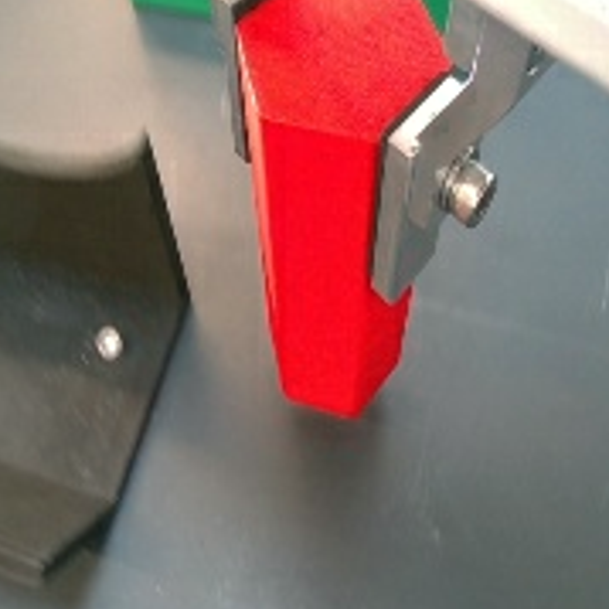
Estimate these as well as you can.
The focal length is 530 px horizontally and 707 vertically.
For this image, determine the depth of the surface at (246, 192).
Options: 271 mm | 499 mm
271 mm
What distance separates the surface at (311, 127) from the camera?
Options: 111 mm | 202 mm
111 mm
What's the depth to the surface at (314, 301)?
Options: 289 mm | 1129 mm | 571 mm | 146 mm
146 mm
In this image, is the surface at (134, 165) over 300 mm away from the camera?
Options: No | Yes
No
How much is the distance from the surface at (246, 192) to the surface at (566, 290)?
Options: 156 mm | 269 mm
156 mm
